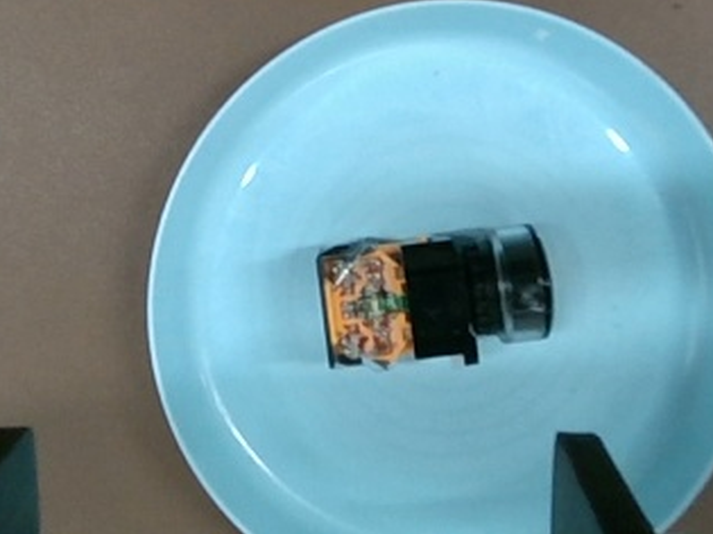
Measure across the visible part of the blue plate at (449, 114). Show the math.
Real size ≈ 18.6 cm
Edges: (192, 469), (709, 139)
Size in pixels = √((709 − 192)² + (469 − 139)²) = 613 px
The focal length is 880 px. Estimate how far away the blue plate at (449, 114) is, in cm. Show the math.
Distance = focal length × real size ÷ size in pixels = 880 × 18.6 ÷ 613 = 26.7 cm
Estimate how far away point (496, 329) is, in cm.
25.0
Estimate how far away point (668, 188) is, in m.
0.277
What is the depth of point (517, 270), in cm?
25.0
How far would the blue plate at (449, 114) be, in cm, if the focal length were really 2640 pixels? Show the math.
Distance = focal length × real size ÷ size in pixels = 2640 × 18.6 ÷ 613 = 80.1 cm
